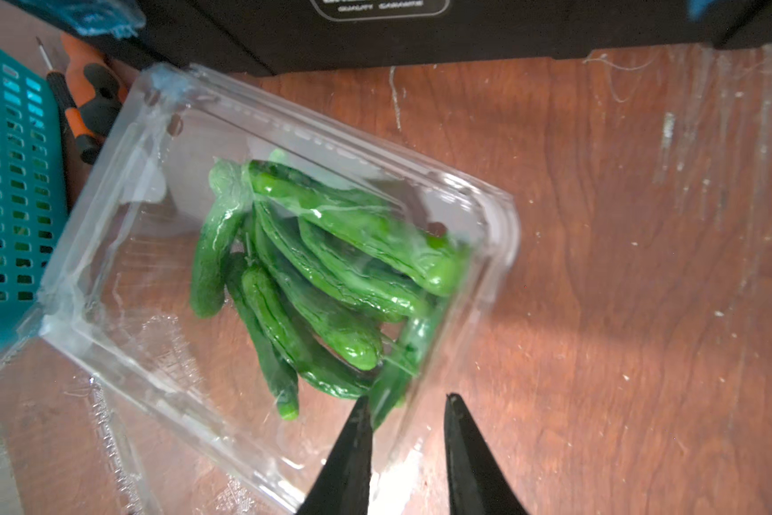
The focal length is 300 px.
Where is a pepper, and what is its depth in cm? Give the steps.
Pixel: (280, 375)
Edges: (229, 255), (297, 416)
Apparent span = sqrt((297 - 229)**2 + (416 - 255)**2) = 175 px
Actual span ~ 9.1 cm
Distance = focal length * actual span / apparent span = 300 * 9.1 / 175 = 15.6 cm
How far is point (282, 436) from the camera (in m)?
0.175
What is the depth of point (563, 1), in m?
0.120
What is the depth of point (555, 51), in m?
0.151
